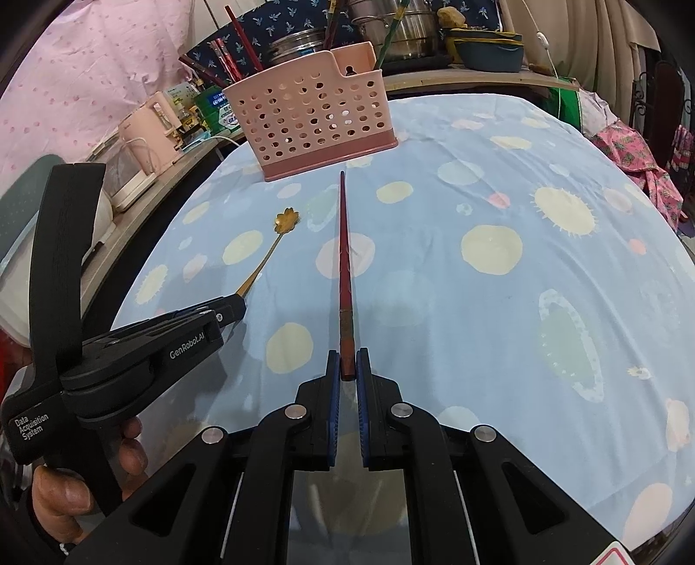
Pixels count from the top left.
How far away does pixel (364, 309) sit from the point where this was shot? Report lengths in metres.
0.166 m
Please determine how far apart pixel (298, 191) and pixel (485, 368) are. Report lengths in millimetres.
256 mm
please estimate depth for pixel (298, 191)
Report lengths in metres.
0.285 m
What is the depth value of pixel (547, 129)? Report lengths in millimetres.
259 mm
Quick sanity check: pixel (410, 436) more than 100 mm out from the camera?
no
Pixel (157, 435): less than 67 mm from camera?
no
